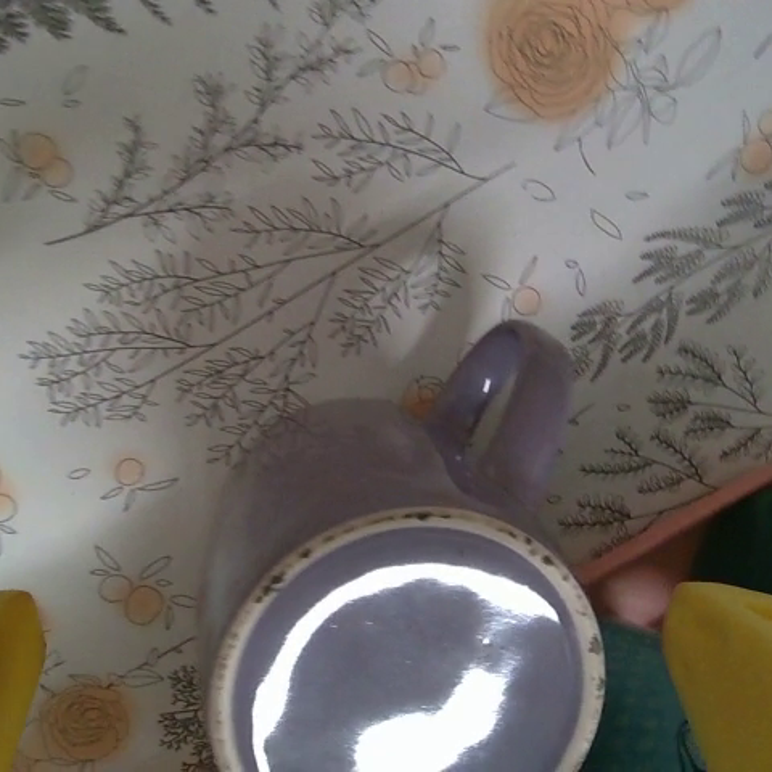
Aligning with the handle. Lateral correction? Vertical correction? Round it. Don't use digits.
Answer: Right by four centimetres and up by one centimetre
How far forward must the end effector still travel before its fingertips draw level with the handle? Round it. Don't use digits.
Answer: Seven centimetres
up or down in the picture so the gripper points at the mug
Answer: Down
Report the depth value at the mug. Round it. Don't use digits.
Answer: Eleven centimetres
